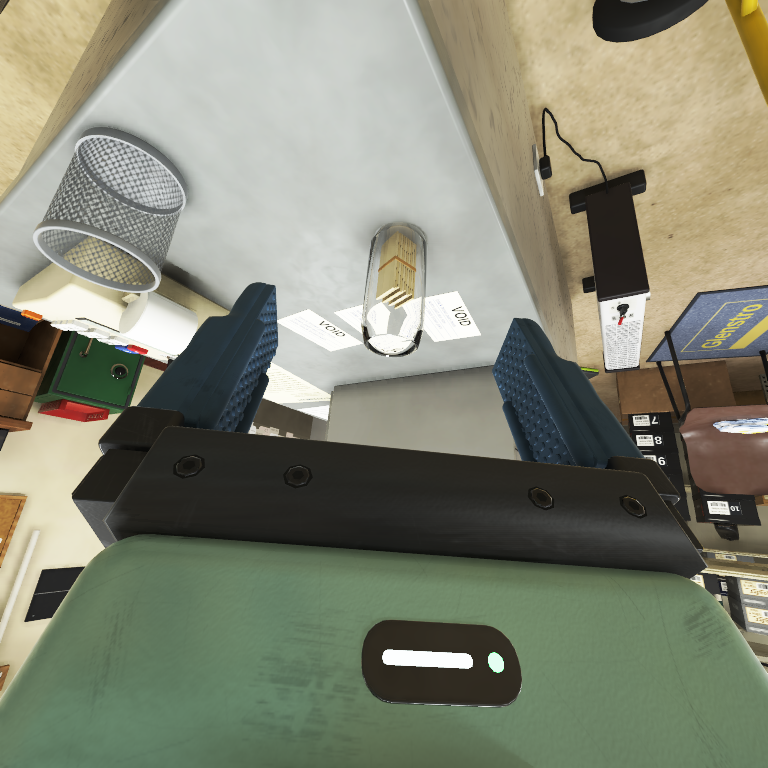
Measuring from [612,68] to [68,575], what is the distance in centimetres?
354.9

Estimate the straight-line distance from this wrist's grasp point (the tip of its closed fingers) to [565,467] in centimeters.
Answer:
9.5

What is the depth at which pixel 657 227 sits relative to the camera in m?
1.271

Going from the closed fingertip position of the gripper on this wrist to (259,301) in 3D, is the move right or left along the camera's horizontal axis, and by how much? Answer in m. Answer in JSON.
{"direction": "left", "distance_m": 0.047}

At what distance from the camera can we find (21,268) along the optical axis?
48.3 centimetres

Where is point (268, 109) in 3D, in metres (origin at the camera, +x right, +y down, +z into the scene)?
(-0.083, -0.197, 0.260)

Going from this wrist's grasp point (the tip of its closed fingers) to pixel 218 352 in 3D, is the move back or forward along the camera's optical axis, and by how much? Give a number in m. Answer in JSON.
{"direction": "back", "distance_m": 0.052}

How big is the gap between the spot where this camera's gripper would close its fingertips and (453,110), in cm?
20.0

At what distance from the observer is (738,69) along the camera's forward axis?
82.3 centimetres

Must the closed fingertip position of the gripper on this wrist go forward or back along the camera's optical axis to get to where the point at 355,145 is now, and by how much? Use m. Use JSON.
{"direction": "forward", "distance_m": 0.129}

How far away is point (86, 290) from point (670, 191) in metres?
1.512

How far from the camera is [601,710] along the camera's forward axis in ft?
0.136

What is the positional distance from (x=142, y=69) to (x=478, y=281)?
13.59 inches

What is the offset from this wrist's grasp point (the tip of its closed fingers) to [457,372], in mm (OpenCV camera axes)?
(138, 0, 547)

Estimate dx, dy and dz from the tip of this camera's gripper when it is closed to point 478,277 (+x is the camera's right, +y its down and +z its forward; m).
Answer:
(0.107, -0.103, 0.273)

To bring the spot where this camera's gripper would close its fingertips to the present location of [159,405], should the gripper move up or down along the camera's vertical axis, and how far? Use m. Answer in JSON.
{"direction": "down", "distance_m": 0.027}

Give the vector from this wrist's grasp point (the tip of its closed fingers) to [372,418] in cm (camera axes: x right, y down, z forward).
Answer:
(-2.8, 9.6, 61.8)

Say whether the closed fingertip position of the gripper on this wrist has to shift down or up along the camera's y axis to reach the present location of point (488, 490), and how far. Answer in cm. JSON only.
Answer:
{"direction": "down", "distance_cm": 4.1}

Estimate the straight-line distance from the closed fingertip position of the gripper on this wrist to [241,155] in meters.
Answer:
0.251

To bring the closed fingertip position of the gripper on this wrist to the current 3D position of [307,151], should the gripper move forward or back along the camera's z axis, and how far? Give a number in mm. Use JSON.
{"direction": "forward", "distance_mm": 137}
